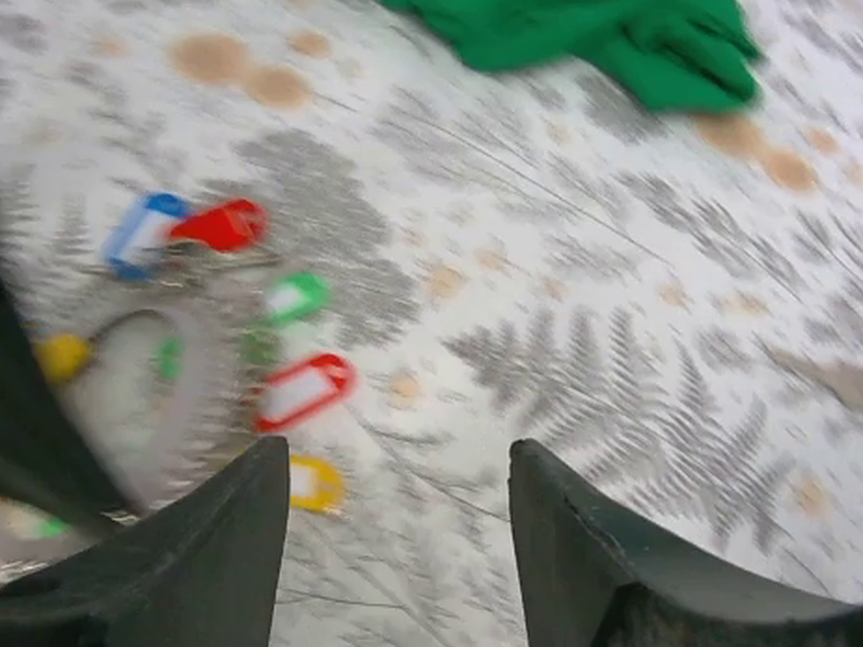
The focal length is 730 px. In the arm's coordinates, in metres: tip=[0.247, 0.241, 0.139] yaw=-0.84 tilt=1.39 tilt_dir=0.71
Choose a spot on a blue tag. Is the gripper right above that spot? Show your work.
Blue tag: pixel (157, 213)
Where the gripper would land: (360, 598)
Gap right in the picture ≈ -0.099 m
Gap up in the picture ≈ 0.165 m
Picture right, in the arm's axes = (cos(yaw), sin(yaw)) = (cos(-0.84), sin(-0.84)) = (0.667, -0.745)
Picture up, in the arm's axes = (-sin(yaw), cos(yaw)) = (0.745, 0.667)
Move = gap right × picture right + gap up × picture up = -0.099 × (0.667, -0.745) + 0.165 × (0.745, 0.667) = (0.057, 0.184) m
Target = tip + move = (0.247, 0.241) + (0.057, 0.184) = (0.304, 0.425) m
Distance to move = √(0.057² + 0.184²) = 0.193 m
Lined up (within 0.02 m)? 0.193 ≥ 0.02, so no
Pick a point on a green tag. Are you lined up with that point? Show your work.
Green tag: pixel (302, 293)
Where the gripper would land: (360, 598)
Gap right in the picture ≈ -0.030 m
Gap up in the picture ≈ 0.127 m
Picture right, in the arm's axes = (cos(yaw), sin(yaw)) = (cos(-0.84), sin(-0.84)) = (0.667, -0.745)
Picture up, in the arm's axes = (-sin(yaw), cos(yaw)) = (0.745, 0.667)
Move = gap right × picture right + gap up × picture up = -0.030 × (0.667, -0.745) + 0.127 × (0.745, 0.667) = (0.075, 0.107) m
Target = tip + move = (0.247, 0.241) + (0.075, 0.107) = (0.322, 0.348) m
Distance to move = √(0.075² + 0.107²) = 0.131 m
Lined up (within 0.02 m)? 0.131 ≥ 0.02, so no
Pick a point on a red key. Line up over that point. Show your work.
Red key: pixel (235, 226)
Where the gripper would land: (360, 598)
Gap right in the picture ≈ -0.062 m
Gap up in the picture ≈ 0.158 m
Picture right, in the arm's axes = (cos(yaw), sin(yaw)) = (cos(-0.84), sin(-0.84)) = (0.667, -0.745)
Picture up, in the arm's axes = (-sin(yaw), cos(yaw)) = (0.745, 0.667)
Move = gap right × picture right + gap up × picture up = -0.062 × (0.667, -0.745) + 0.158 × (0.745, 0.667) = (0.076, 0.152) m
Target = tip + move = (0.247, 0.241) + (0.076, 0.152) = (0.323, 0.393) m
Distance to move = √(0.076² + 0.152²) = 0.170 m
Lined up already (within 0.02 m)? 0.170 ≥ 0.02, so no
